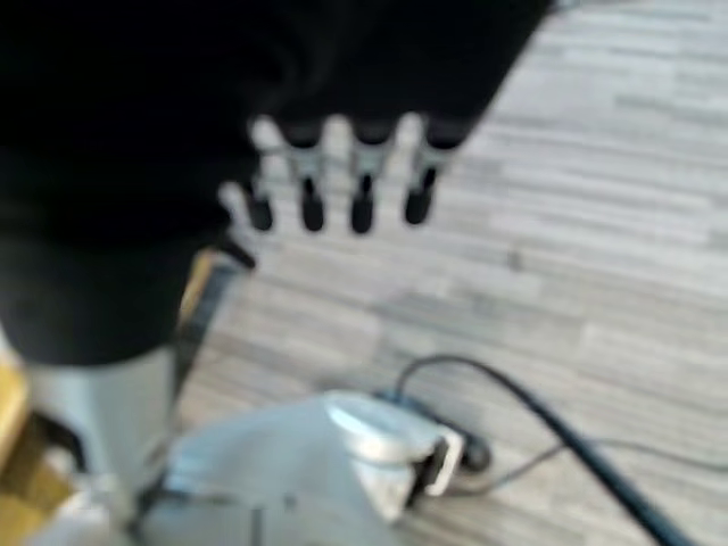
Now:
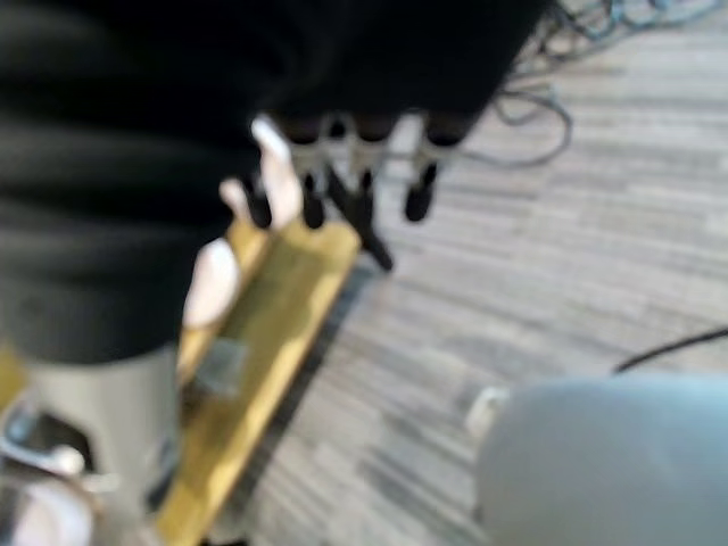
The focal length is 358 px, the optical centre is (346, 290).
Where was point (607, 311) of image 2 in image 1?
[426, 294]
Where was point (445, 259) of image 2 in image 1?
[302, 256]
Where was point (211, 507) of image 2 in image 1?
hidden
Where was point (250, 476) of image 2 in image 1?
hidden
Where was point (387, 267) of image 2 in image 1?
[250, 265]
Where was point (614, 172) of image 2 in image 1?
hidden
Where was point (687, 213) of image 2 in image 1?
[481, 211]
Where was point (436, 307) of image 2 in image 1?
[296, 301]
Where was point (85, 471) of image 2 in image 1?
on the gripper
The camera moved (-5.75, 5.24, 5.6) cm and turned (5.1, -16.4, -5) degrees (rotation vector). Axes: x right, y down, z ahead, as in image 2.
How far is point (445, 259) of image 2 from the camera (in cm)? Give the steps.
In image 1: (302, 256)
Lens distortion: small
Without the rotation = (302, 256) rotated by (-5.1, 16.4, 5) degrees = (407, 289)
Parallax in x = 407 − 445 = -38 px
Pixels from centre = 407 − 346 = 61 px
Depth = (focal length × move right − pixels from centre × move ahead) ÷ parallax = (358 × (-5.75) − 61 × 5.6) ÷ (-38) = (-2058.5 − 341.6) ÷ (-38) = -2400.1 ÷ (-38) = 63.2 cm
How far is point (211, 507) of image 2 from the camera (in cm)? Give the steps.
In image 1: hidden, so can't triangulate
Estimated depth ≈ 50.1 cm
